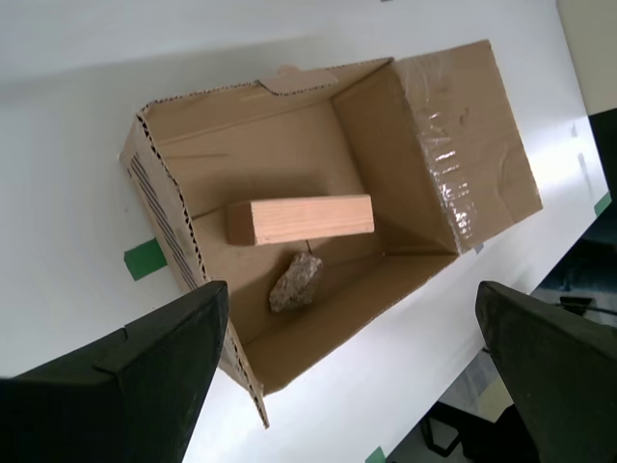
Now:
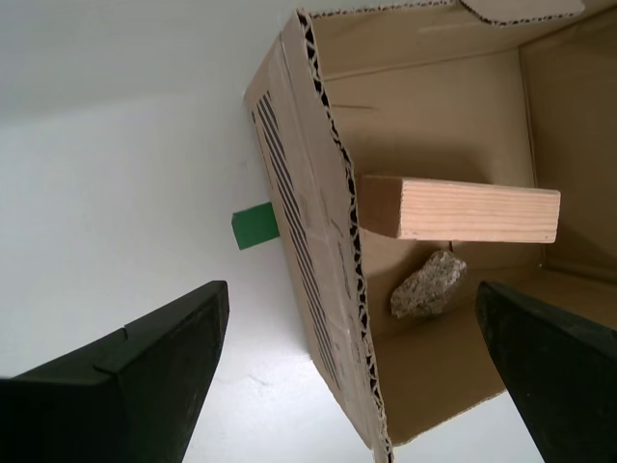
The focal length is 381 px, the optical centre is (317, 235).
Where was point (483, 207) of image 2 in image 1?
[315, 213]
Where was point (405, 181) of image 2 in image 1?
[252, 203]
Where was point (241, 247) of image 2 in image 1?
[136, 278]
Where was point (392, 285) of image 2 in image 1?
[269, 288]
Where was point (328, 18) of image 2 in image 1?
[170, 102]
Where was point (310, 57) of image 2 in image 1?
[147, 135]
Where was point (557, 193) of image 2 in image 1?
[368, 196]
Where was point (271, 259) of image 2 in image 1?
[163, 284]
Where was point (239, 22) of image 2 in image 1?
[106, 102]
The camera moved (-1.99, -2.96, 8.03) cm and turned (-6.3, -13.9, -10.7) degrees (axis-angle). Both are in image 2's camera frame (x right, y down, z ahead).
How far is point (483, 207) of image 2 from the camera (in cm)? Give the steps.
In image 1: (315, 213)
Lens distortion: small
Without the rotation = (315, 213) rotated by (6.3, 13.9, 10.7) degrees = (418, 178)
Parallax in x = 418 − 483 = -65 px
Pixels from centre = 418 − 317 = 101 px
Depth = (focal length × move right − pixels from centre × move ahead) ÷ parallax = (381 × (-1.99) − 101 × 8.03) ÷ (-65) = (-758.19 − 811.03) ÷ (-65) = -1569.22 ÷ (-65) = 24.1 cm
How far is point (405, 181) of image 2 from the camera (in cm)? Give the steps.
In image 1: (252, 203)
Lens distortion: small
Without the rotation = (252, 203) rotated by (6.3, 13.9, 10.7) degrees = (355, 158)
Parallax in x = 355 − 405 = -50 px
Pixels from centre = 355 − 317 = 38 px
Depth = (focal length × move right − pixels from centre × move ahead) ÷ parallax = (381 × (-1.99) − 38 × 8.03) ÷ (-50) = (-758.19 − 305.14) ÷ (-50) = -1063.33 ÷ (-50) = 21.3 cm
